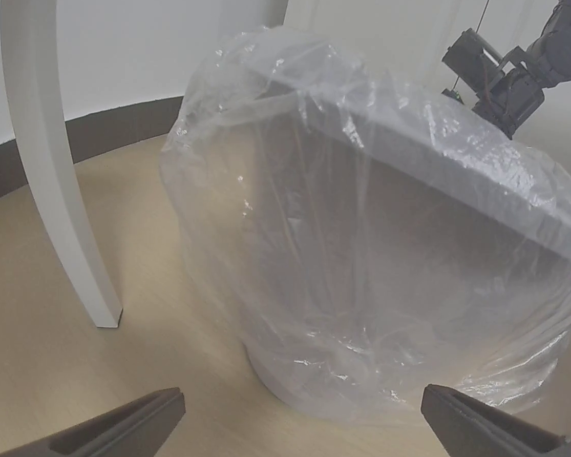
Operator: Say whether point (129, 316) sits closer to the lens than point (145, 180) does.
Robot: Yes
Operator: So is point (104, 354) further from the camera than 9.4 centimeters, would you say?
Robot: Yes
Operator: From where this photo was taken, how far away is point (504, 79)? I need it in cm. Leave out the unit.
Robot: 22.7
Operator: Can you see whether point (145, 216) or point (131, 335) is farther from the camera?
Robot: point (145, 216)
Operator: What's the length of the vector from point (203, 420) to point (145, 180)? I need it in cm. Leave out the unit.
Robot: 43.1
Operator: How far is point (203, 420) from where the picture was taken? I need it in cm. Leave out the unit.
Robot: 18.3
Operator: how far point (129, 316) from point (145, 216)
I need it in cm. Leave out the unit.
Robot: 18.6
